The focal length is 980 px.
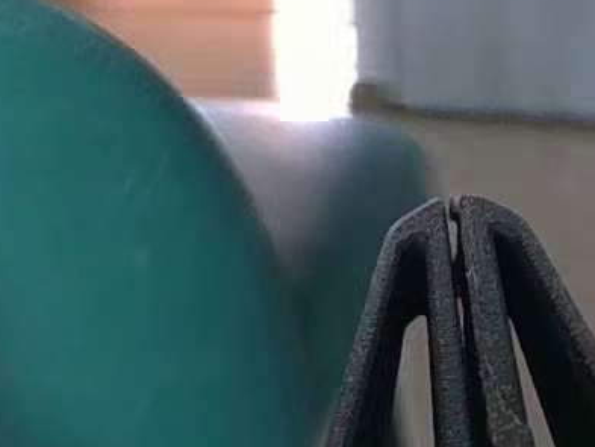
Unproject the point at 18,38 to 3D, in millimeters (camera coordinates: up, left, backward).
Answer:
(51, 76, -282)

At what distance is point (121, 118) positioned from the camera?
311 millimetres

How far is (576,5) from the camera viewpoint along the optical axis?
1.991 metres

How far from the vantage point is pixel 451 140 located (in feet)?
6.737

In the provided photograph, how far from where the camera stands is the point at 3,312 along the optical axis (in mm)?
336

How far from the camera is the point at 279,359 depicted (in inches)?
16.39

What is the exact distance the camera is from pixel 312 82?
90.07 inches

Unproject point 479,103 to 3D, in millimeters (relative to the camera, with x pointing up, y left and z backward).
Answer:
(264, -410, -2158)

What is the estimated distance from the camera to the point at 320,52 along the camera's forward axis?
2.461 meters

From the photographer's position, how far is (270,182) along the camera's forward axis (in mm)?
585

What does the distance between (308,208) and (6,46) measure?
12.09 inches

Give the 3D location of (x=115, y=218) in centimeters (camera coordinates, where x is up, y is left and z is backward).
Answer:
(0.1, 5.8, -32.5)

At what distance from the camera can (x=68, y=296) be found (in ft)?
1.100
